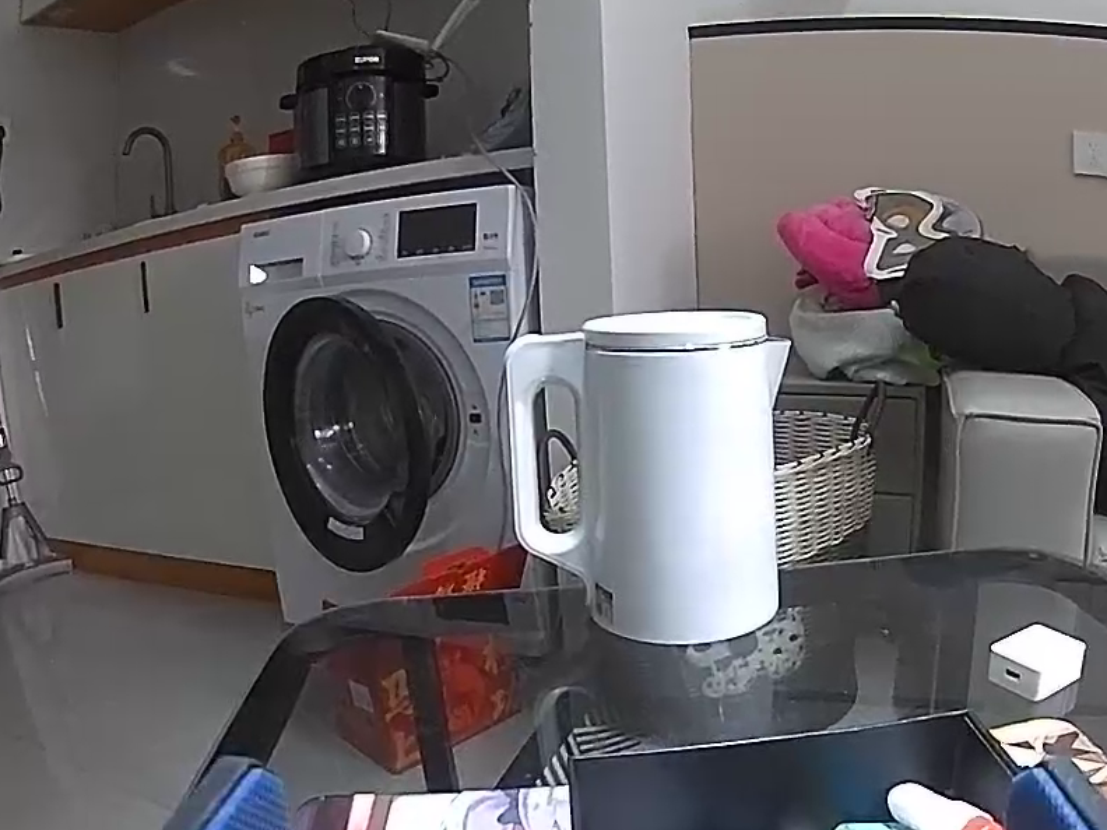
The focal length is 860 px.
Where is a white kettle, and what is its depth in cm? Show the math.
Position in the image: (673, 547)
Edges: (647, 313), (647, 640)
Size in the image = 640 - 313 = 327 px
True size: about 23.0 cm
Depth = focal length * true size / size in the image = 860 * 23.0 / 327 = 60.5 cm
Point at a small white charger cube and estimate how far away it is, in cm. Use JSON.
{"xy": [1039, 660], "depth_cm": 50.0}
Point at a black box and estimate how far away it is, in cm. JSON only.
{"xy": [657, 823], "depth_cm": 35.3}
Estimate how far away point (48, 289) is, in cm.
182.5
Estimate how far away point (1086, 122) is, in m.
1.461
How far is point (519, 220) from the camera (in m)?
1.319
